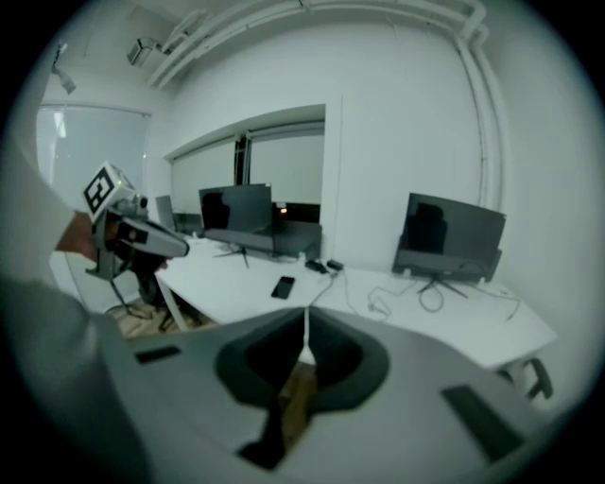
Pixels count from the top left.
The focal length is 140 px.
**Question:** Pixel x=266, y=171 and pixel x=395, y=194: which of them is farther from the lens?
**Answer:** pixel x=266, y=171

**Question:** Where along the depth axis is pixel x=244, y=265, counting from the camera in mm? Number only.
**Answer:** 820

**Question:** What is the depth value of pixel x=421, y=208 in mm? Number only.
**Answer:** 517

**Question:** I'd like the distance from the camera to pixel x=427, y=267. Measure in mm. Number only.
**Answer:** 578

